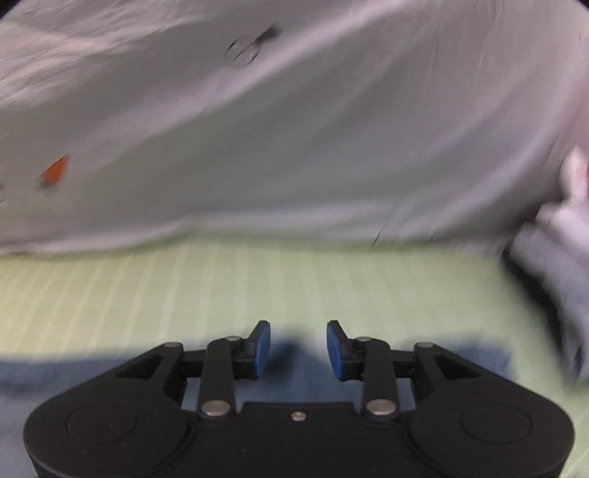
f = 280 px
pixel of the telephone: Telephone not found
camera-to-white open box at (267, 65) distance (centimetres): No white open box visible
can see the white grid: No
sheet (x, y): (256, 282)
